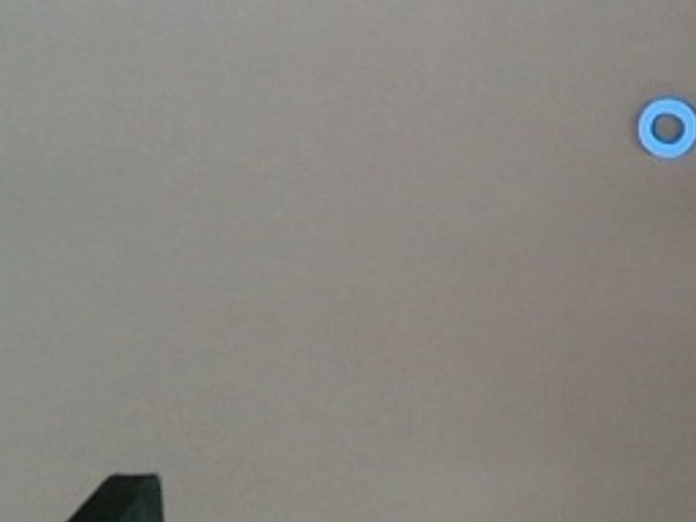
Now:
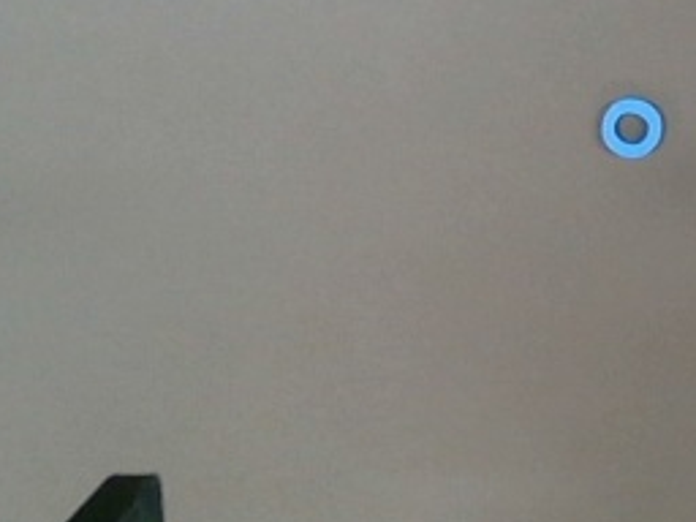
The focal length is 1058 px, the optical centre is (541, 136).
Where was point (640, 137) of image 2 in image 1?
[676, 137]
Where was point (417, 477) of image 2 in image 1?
[441, 468]
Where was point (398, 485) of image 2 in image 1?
[422, 476]
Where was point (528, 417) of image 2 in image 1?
[554, 412]
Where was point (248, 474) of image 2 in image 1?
[274, 460]
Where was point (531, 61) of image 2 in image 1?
[571, 59]
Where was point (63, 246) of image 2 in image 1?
[100, 227]
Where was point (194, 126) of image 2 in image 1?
[235, 113]
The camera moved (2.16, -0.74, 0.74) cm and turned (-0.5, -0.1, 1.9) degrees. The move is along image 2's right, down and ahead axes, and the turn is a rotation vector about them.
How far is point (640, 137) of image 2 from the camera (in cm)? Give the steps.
Same point in image 1: (676, 137)
Lens distortion: small
Corrected for the turn = (676, 137) rotated by (0.5, 0.1, -1.9) degrees = (678, 123)
Shift in x = 678 - 640 = 38 px
Pixels from centre = 678 - 541 = 137 px
Depth = (focal length · move right - pixels from centre · move ahead) / shift = (1058 · 2.16 - 137 · 0.74) / 38 = (2285.28 - 101.38) / 38 = 2183.9 / 38 = 57.5 cm
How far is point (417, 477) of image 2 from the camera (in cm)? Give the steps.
Same point in image 1: (441, 468)
Lens distortion: small
Corrected for the turn = (441, 468) rotated by (0.5, 0.1, -1.9) degrees = (454, 461)
Shift in x = 454 - 417 = 37 px
Pixels from centre = 454 - 541 = -87 px
Depth = (focal length · move right - pixels from centre · move ahead) / shift = (1058 · 2.16 - (-87) · 0.74) / 37 = (2285.28 - (-64.38)) / 37 = 2349.66 / 37 = 63.5 cm
